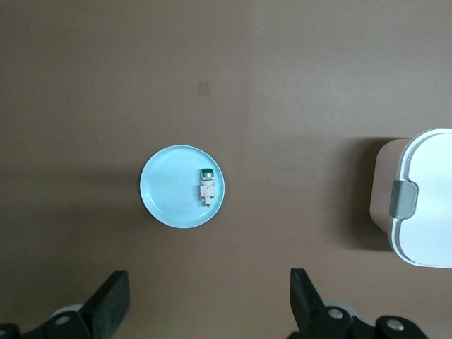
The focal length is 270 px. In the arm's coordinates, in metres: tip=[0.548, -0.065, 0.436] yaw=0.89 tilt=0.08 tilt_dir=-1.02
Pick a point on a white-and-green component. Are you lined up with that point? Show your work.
White-and-green component: pixel (206, 186)
Spot straight below the gripper: (229, 166)
Offset right in the picture ≈ -0.049 m
Offset up in the picture ≈ -0.037 m
Picture right, in the arm's axes = (cos(yaw), sin(yaw)) = (cos(0.89), sin(0.89)) = (0.629, 0.777)
Picture up, in the arm's axes = (-sin(yaw), cos(yaw)) = (-0.777, 0.629)
Move = offset right * picture right + offset up * picture up = -0.049 * (0.629, 0.777) + (-0.037) * (-0.777, 0.629) = (-0.002, -0.061) m
Target = tip + move = (0.548, -0.065) + (-0.002, -0.061) = (0.546, -0.126) m
Length of the move = sqrt((-0.002)^2 + (-0.061)^2) = 0.061 m
Lined up (within 0.02 m)? 0.061 >= 0.02, so no
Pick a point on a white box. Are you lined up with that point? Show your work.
White box: pixel (424, 205)
Spot straight below the gripper: (229, 166)
Offset right in the picture ≈ 0.328 m
Offset up in the picture ≈ -0.046 m
Picture right, in the arm's axes = (cos(yaw), sin(yaw)) = (cos(0.89), sin(0.89)) = (0.629, 0.777)
Picture up, in the arm's axes = (-sin(yaw), cos(yaw)) = (-0.777, 0.629)
Move = offset right * picture right + offset up * picture up = 0.328 * (0.629, 0.777) + (-0.046) * (-0.777, 0.629) = (0.242, 0.226) m
Target = tip + move = (0.548, -0.065) + (0.242, 0.226) = (0.790, 0.161) m
Length of the move = sqrt(0.242^2 + 0.226^2) = 0.331 m
Lined up (within 0.02 m)? 0.331 >= 0.02, so no
